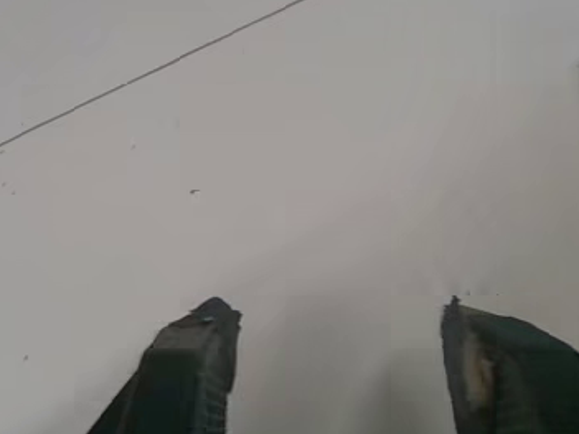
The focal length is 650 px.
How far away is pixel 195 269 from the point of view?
138 millimetres

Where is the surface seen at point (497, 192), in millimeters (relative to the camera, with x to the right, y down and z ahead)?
(46, -5, 144)

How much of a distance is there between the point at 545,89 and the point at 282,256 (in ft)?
0.260

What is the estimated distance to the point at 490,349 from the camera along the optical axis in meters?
0.079

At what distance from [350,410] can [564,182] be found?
0.242 ft

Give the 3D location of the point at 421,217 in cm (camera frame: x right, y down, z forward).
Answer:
(2.8, 0.0, 14.1)

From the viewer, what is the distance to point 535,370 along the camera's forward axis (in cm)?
7.3

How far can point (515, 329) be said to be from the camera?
83 millimetres

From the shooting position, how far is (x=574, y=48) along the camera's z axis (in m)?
0.170

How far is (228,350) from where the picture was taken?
0.308 feet

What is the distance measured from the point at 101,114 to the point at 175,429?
124mm

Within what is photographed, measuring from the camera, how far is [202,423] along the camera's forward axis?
71mm

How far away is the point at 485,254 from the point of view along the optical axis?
13.4 centimetres

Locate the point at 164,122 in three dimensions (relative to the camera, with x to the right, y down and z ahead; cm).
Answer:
(-3.2, -2.4, 16.9)

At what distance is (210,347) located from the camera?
82mm

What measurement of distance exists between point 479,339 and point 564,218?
0.069m

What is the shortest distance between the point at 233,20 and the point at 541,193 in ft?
0.331

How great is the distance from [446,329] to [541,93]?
0.091 m
